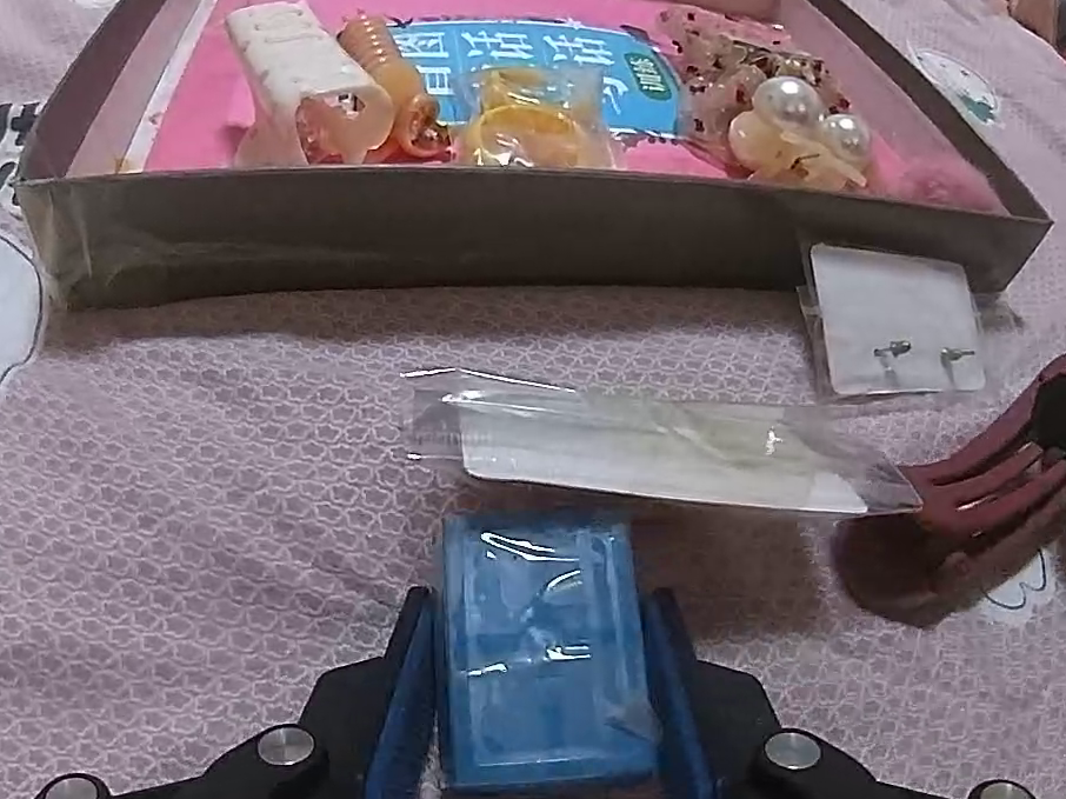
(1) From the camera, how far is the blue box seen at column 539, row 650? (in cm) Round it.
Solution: 10 cm
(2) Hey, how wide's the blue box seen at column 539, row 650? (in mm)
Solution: 27 mm
